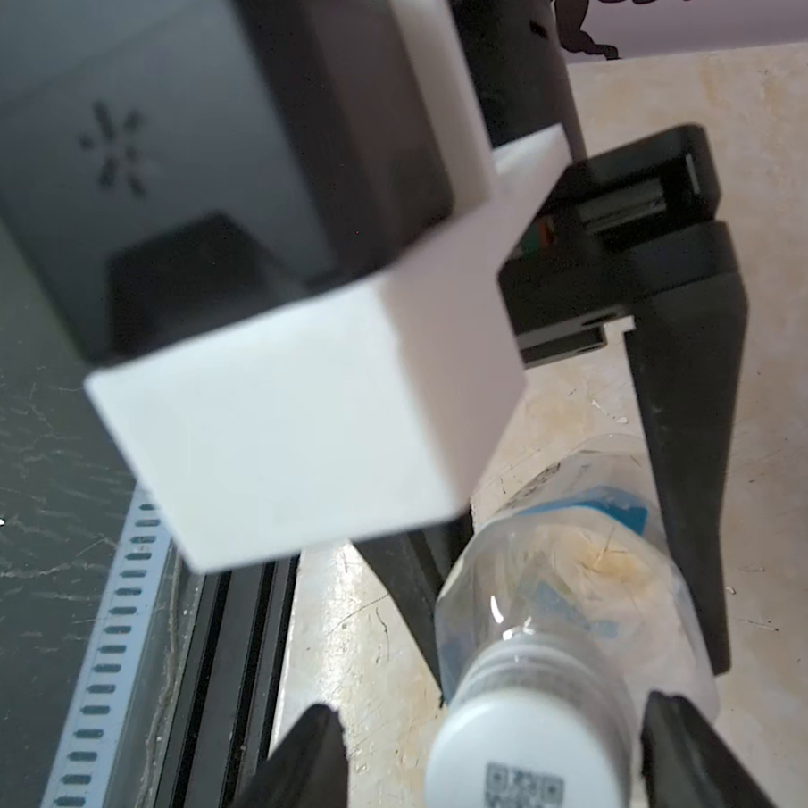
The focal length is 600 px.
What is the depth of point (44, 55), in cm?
4.2
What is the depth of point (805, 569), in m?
0.361
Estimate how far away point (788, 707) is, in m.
0.330
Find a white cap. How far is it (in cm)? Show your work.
Pixel: (536, 739)
Opposite edges: (427, 771), (629, 787)
Apparent size = √((629 − 427)² + (787 − 771)²) = 203 px
True size ≈ 2.9 cm
Depth = focal length × true size / apparent size = 600 × 2.9 / 203 = 8.6 cm
